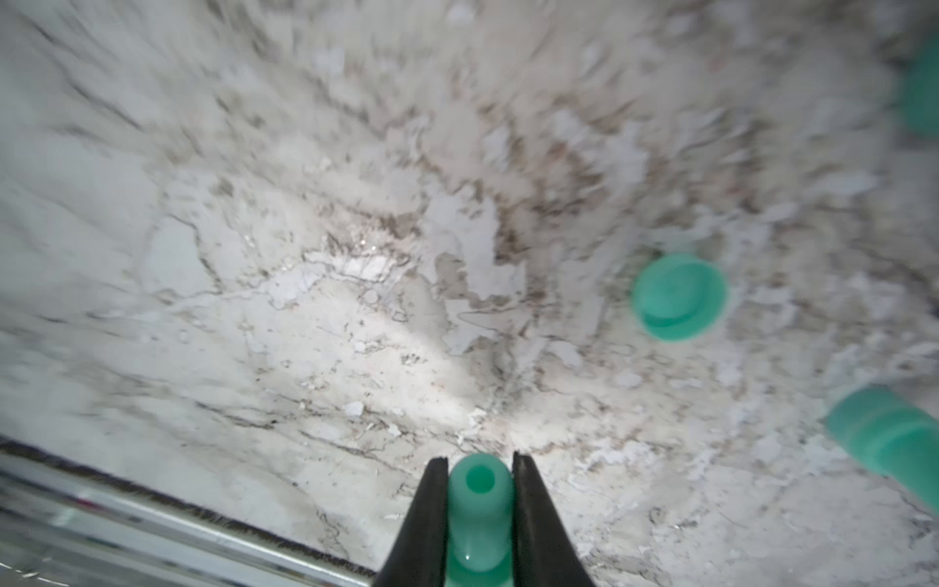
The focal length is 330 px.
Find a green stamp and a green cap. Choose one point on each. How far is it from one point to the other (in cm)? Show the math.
Green stamp: at (480, 502), depth ≈ 7.6 cm
Green cap: at (681, 297), depth ≈ 10.4 cm
Offset across the image ≈ 7.8 cm
Depth offset = 10.4 − 7.6 = 2.8 cm
Distance = √(offset across the image² + depth offset²) = √(7.8² + 2.8²) = 8.3 cm
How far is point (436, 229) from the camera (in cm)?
10.0
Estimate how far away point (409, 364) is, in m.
0.121
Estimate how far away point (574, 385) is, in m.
0.125
